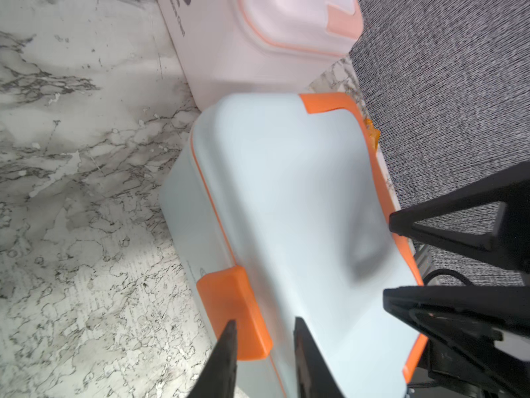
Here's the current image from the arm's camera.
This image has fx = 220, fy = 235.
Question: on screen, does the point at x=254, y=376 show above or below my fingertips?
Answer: below

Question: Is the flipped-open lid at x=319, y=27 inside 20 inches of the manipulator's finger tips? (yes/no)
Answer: yes

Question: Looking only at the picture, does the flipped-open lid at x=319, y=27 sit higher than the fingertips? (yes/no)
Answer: yes

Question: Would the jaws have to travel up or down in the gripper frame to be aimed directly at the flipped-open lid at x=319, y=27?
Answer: up

